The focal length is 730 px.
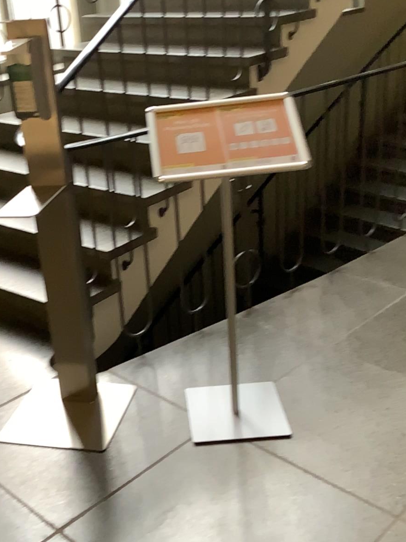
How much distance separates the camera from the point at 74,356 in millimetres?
2585

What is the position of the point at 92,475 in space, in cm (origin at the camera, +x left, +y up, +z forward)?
(35, -65, 232)

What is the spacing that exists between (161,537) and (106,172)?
2118 millimetres

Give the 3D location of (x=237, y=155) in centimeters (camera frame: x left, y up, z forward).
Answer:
(-10, 34, 217)

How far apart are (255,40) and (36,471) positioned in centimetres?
261

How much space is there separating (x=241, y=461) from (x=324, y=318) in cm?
104

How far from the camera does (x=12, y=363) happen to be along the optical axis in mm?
3003

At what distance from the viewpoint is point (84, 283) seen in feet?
9.54

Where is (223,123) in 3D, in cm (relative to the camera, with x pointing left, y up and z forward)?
(-6, 44, 222)

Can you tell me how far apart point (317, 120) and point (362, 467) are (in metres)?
1.72

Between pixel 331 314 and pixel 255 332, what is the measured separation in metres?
0.37

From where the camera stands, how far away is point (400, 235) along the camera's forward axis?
13.3 ft

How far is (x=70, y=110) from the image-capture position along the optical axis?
4.25m

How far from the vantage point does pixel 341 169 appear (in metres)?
3.67

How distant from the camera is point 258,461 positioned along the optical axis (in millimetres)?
2369

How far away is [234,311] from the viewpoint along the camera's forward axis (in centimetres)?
328

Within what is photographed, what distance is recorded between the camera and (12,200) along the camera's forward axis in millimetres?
3869
